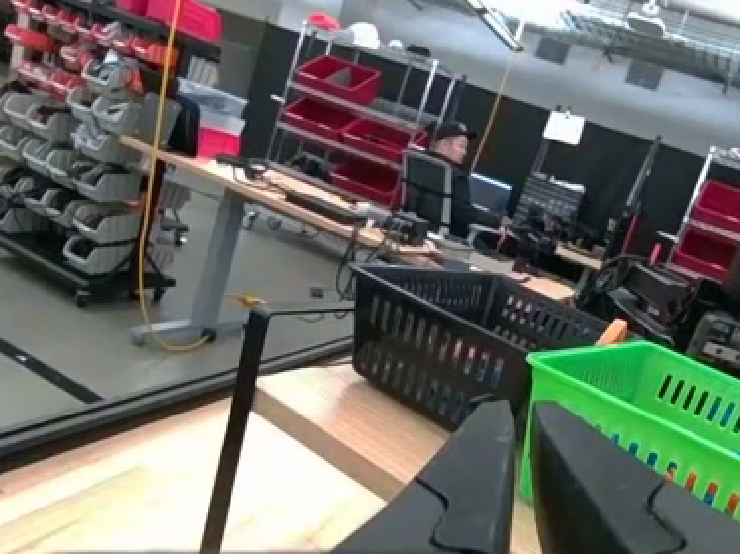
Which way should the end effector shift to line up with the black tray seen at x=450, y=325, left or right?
left

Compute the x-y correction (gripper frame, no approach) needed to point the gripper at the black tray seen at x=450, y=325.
left: 0.7 inches, down: 1.8 inches

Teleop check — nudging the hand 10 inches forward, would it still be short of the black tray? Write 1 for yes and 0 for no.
0

